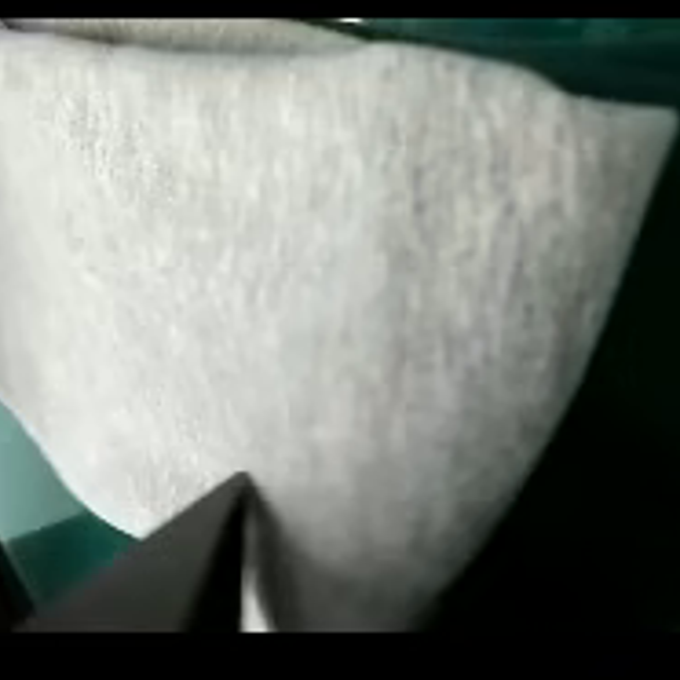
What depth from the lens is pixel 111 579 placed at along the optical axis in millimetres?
113

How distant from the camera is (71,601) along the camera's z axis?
10.6 centimetres

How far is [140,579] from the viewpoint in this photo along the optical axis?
11.3cm

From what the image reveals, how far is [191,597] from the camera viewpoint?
0.11m

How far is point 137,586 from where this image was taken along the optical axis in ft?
0.36

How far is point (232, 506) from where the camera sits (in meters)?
0.14
